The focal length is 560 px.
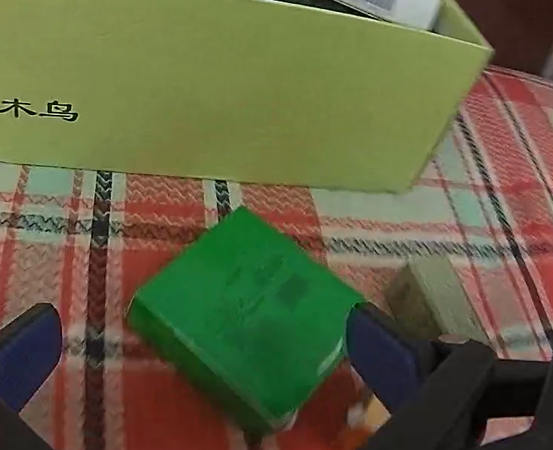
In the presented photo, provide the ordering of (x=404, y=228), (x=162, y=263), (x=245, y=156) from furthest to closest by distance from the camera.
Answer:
(x=404, y=228) > (x=245, y=156) > (x=162, y=263)

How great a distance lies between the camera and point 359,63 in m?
0.198

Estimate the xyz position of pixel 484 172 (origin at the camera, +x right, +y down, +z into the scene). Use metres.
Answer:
(0.119, -0.028, 0.305)

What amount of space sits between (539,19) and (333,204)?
11.12 inches

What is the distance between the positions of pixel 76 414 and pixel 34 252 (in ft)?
0.204

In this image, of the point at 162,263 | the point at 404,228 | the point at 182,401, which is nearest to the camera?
the point at 182,401

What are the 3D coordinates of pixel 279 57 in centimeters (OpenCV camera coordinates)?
(0.2, -5.8, 19.0)

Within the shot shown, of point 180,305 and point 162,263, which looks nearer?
point 180,305

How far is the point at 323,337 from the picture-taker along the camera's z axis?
180 millimetres

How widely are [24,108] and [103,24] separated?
0.048 meters

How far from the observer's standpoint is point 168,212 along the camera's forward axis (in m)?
0.218

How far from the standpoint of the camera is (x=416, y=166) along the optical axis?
0.832ft

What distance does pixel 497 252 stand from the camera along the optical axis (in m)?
0.268

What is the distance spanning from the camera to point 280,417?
0.526 ft

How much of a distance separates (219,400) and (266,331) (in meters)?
0.026

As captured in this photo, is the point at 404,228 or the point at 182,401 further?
the point at 404,228

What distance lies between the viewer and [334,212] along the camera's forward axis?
0.248 metres

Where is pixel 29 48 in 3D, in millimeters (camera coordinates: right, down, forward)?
(-82, -59, 168)

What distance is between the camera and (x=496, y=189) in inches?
11.79

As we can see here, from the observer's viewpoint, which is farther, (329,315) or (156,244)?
(156,244)

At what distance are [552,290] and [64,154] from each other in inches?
9.43

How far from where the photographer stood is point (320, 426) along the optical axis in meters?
0.181

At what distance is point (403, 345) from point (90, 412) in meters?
0.100
